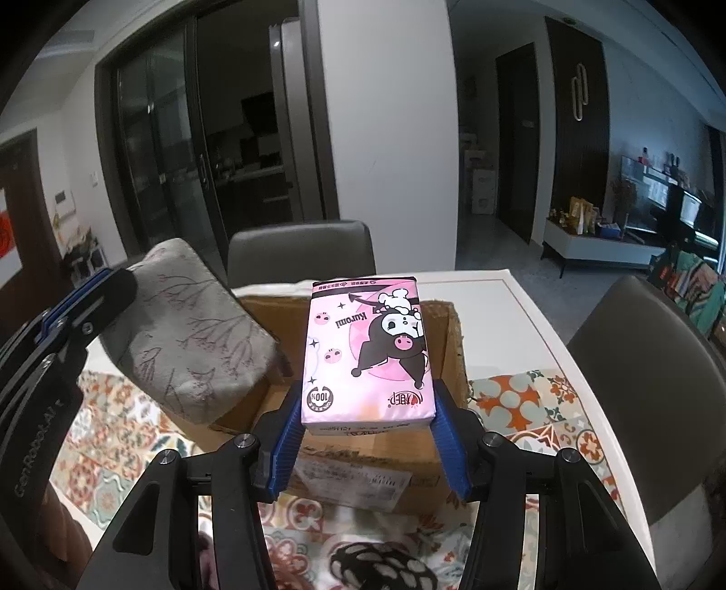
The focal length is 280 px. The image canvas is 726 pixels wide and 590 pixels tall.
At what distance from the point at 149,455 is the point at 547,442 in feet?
1.663

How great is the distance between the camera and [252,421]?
0.987 feet

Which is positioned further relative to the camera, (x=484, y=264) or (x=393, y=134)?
(x=484, y=264)

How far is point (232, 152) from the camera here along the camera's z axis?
2.860 meters

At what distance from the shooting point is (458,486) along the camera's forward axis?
0.064 metres

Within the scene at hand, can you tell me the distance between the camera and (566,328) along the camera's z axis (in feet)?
4.546

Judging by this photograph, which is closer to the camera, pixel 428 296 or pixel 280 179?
pixel 428 296

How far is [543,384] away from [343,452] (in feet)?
1.017

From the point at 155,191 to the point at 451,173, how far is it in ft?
5.627

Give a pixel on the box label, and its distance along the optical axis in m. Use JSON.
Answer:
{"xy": [359, 481], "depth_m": 0.152}

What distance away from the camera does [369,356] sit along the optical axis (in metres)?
0.109

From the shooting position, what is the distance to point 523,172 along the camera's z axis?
2243 millimetres

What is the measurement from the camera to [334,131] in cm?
104.6

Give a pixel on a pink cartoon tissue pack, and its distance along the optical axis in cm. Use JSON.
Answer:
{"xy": [368, 354], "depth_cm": 10.9}

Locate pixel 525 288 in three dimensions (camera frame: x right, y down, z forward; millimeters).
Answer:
(1124, -170, 1757)

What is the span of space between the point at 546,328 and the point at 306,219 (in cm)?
138.3

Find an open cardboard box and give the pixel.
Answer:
(454, 359)

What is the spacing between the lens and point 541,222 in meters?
2.058

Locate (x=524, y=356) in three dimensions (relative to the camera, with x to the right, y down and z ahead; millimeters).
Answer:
(229, 64, 360)

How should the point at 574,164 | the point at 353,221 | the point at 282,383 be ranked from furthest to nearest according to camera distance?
the point at 574,164, the point at 353,221, the point at 282,383

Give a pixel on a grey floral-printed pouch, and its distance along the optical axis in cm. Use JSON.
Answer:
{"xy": [191, 336], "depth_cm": 11.7}
